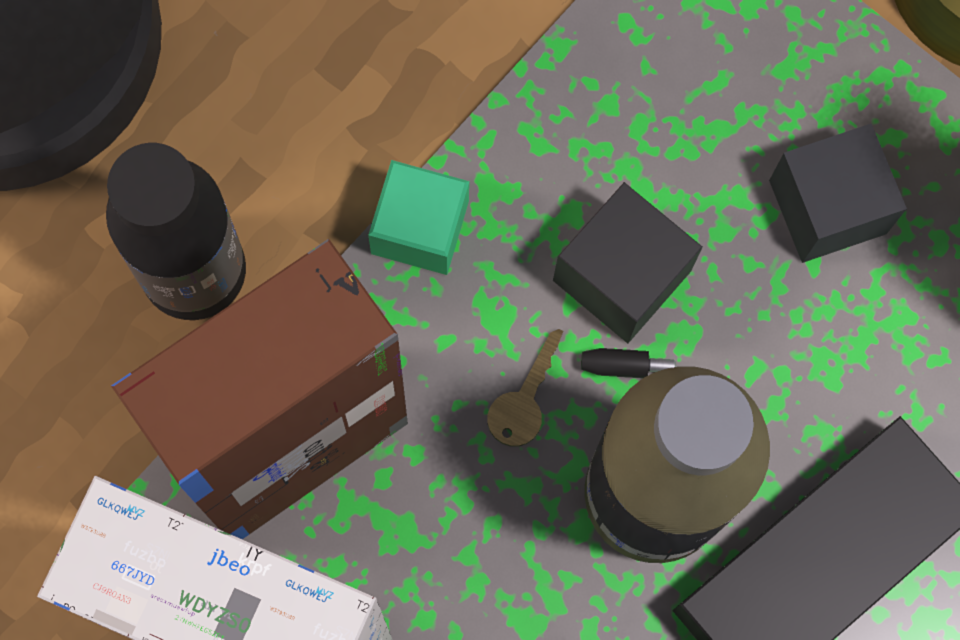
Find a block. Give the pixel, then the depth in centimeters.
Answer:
[419,217], 77.0 centimeters

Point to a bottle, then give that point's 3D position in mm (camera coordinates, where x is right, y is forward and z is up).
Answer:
[174,232], at (-107, 699, 31)

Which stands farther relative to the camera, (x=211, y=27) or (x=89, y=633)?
(x=211, y=27)

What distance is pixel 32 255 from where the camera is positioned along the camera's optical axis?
0.80 meters

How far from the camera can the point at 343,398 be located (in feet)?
2.16

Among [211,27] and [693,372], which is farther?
[211,27]

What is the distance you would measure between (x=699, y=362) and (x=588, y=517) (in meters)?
0.08

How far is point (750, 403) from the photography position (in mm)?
670

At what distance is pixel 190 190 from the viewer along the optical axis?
0.69 meters

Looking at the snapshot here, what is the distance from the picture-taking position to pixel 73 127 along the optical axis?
77.5cm

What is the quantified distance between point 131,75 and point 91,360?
11.4cm

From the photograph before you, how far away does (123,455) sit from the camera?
78.2 cm

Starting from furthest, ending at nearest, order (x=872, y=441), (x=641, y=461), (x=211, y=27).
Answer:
(x=211, y=27) → (x=872, y=441) → (x=641, y=461)

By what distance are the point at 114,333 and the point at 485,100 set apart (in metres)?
0.18

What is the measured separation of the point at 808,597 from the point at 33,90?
345mm

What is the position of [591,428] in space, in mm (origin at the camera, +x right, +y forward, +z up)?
(44, 784, -43)

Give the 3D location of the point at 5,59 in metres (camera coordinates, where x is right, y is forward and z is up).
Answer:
(-0.168, 0.707, 0.092)

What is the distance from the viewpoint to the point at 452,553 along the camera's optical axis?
2.534ft

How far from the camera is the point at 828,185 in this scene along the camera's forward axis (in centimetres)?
77.0
